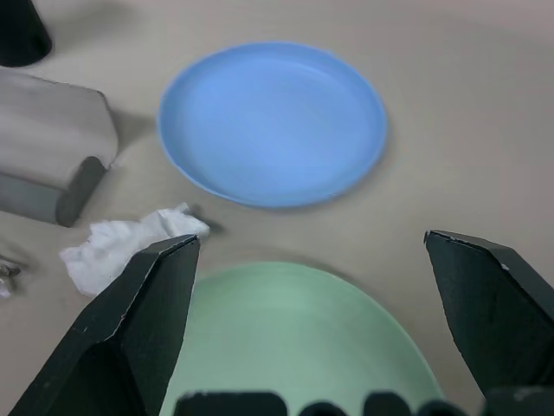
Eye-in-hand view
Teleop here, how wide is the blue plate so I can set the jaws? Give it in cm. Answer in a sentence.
Width-wise, the blue plate comes in at 18.2 cm.
